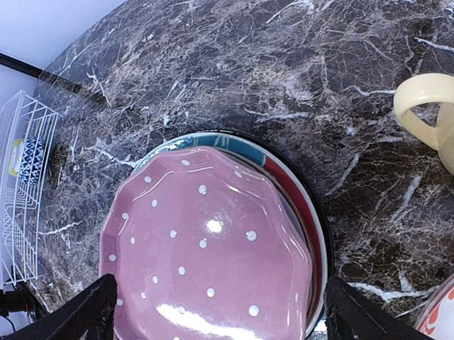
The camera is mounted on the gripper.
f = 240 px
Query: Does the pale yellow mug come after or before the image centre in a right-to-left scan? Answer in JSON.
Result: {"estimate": "before"}
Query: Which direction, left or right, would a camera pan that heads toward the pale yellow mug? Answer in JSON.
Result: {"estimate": "right"}
